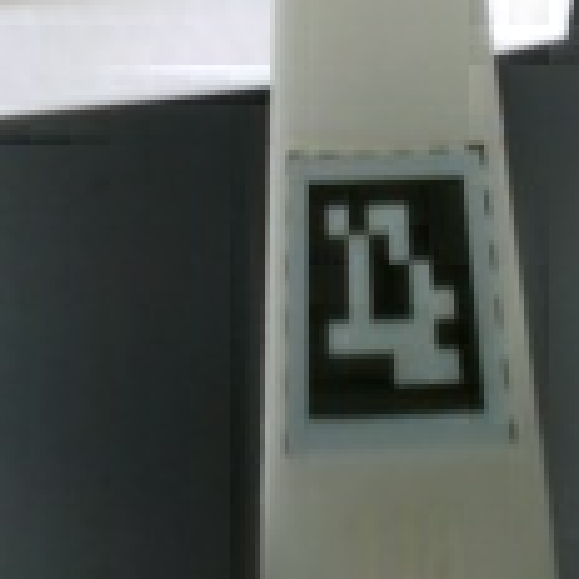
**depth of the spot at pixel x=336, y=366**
I'd estimate 3 in.

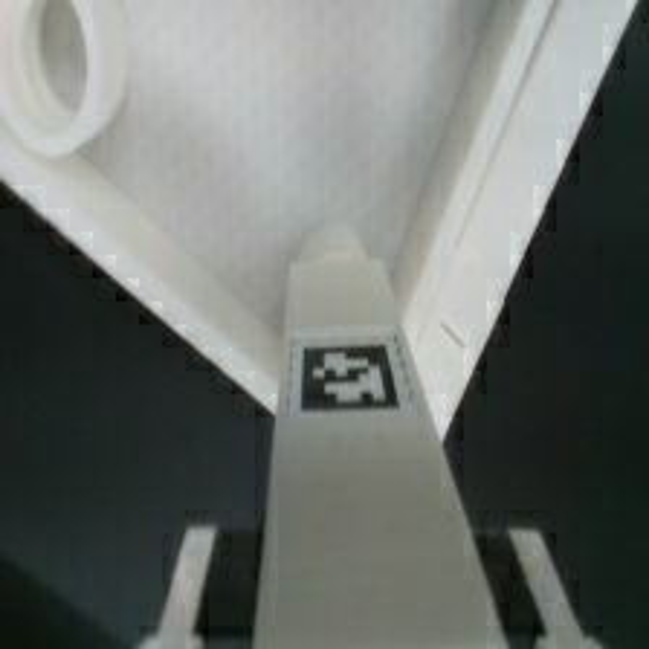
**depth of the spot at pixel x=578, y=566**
I'd estimate 9 in.

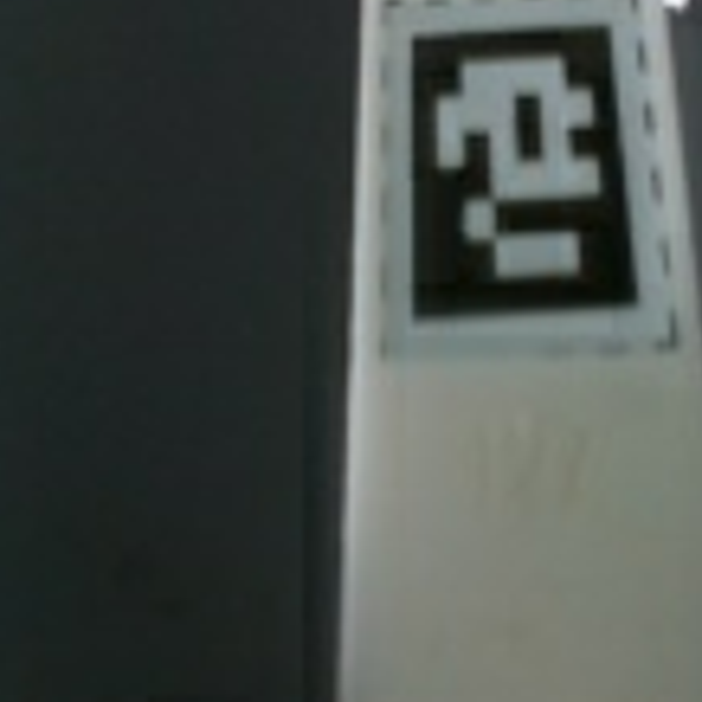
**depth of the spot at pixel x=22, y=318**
I'd estimate 11 in.

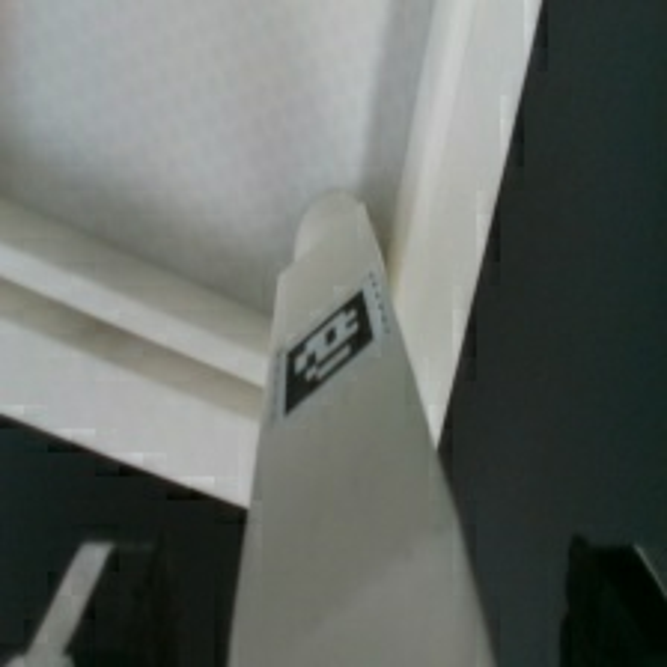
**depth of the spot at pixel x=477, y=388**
I'd estimate 8 in.

